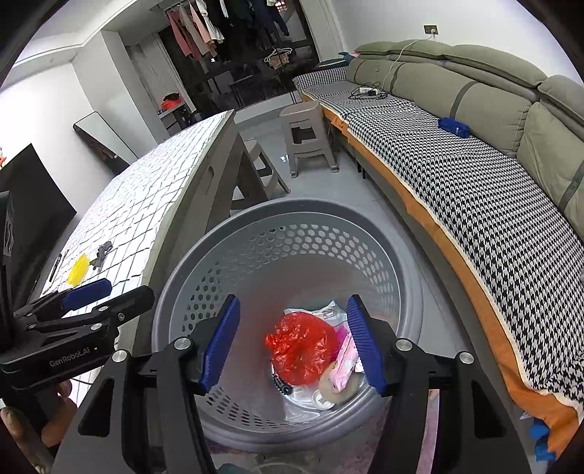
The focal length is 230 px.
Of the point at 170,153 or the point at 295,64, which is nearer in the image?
the point at 170,153

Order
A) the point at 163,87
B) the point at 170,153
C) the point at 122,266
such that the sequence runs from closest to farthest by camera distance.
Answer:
the point at 122,266 < the point at 170,153 < the point at 163,87

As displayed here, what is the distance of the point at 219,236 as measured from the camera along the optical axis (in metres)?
0.279

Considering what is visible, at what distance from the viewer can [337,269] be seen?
30.6 centimetres

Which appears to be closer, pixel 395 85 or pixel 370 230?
pixel 370 230

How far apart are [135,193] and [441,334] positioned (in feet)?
3.497

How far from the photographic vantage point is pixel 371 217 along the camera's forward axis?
203 millimetres

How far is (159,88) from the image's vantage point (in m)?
2.374

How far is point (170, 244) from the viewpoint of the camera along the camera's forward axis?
0.907 feet

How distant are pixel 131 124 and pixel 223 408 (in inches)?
106.62

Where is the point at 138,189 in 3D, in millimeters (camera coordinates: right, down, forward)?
(-426, -165, 496)

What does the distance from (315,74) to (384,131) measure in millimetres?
1959

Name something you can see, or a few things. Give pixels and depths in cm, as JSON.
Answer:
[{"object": "red bag", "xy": [301, 346], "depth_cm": 33.2}, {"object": "grey basket", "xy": [364, 222], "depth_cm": 21.3}]

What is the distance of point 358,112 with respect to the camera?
109.1 centimetres

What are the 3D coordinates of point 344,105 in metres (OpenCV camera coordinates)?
(0.358, -0.992, 1.293)

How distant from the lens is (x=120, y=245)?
301mm

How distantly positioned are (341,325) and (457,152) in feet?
2.683

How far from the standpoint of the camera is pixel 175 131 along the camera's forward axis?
2.496 meters
